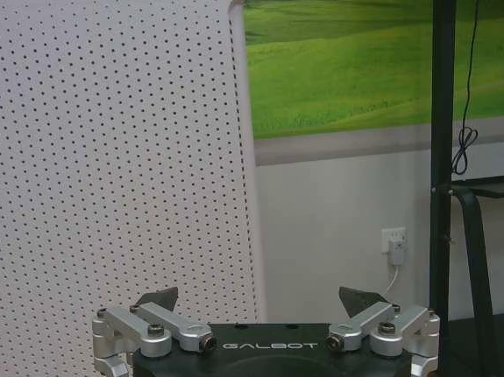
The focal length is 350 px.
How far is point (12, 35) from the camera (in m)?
0.53
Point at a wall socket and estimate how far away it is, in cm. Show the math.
Location: (394, 233)
Edge pixels: (382, 241), (406, 239)
Size in the image = sqrt((406 - 382)^2 + (241 - 239)^2) = 24 px
Actual size ≈ 8.2 cm
Depth = focal length * actual size / size in the image = 350 * 8.2 / 24 = 119.6 cm
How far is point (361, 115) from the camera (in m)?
1.12
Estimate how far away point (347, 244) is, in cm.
119.6
